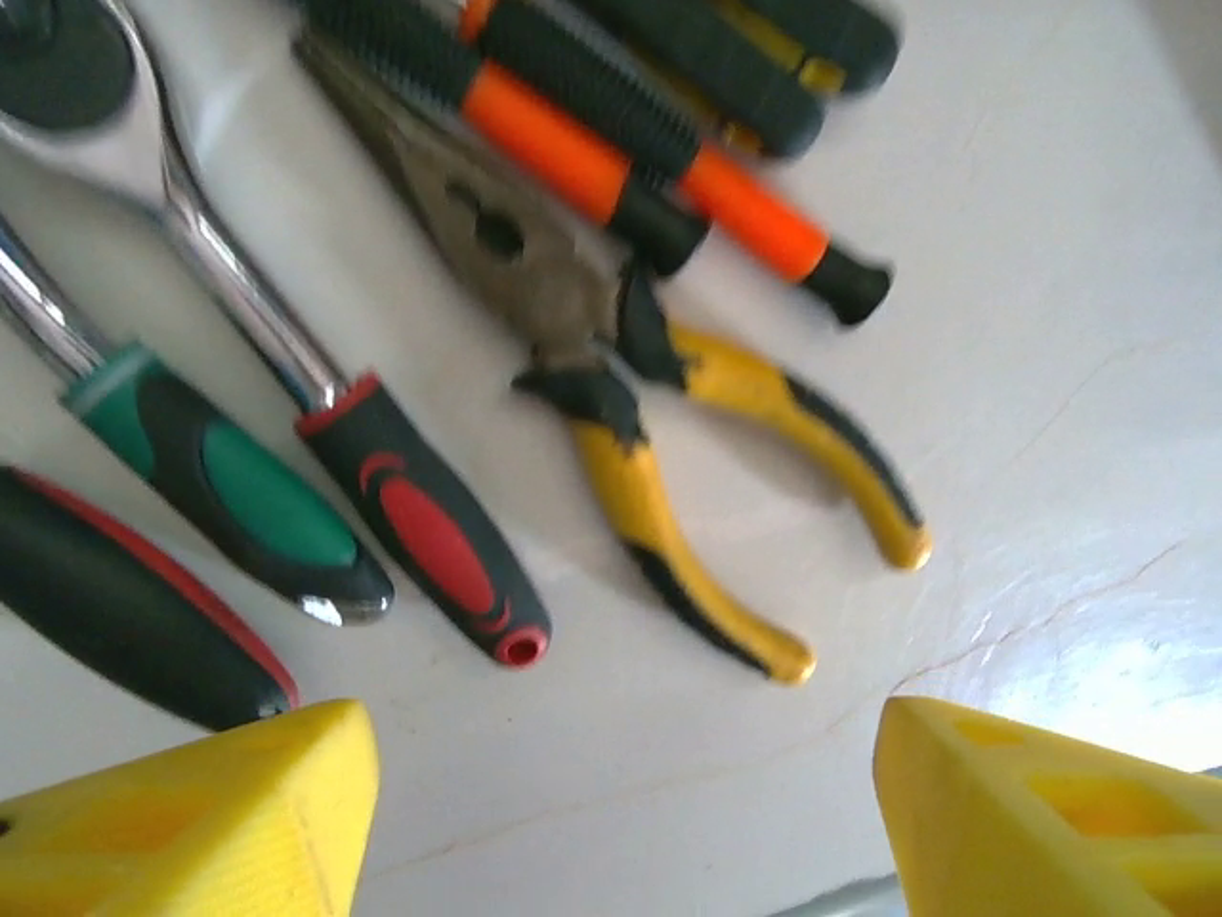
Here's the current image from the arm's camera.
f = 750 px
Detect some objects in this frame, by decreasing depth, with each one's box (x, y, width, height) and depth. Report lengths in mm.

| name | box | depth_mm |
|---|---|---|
| dark green yellow handled tool | [298, 34, 634, 650] | 137 |
| dark green yellow handled tool | [706, 0, 195, 94] | 136 |
| orange black screwdriver | [451, 0, 441, 325] | 128 |
| dark green yellow handled tool | [0, 218, 393, 407] | 127 |
| black red handled tool | [0, 466, 298, 264] | 125 |
| orange black screwdriver | [300, 0, 408, 275] | 124 |
| black red handled tool | [0, 0, 550, 667] | 112 |

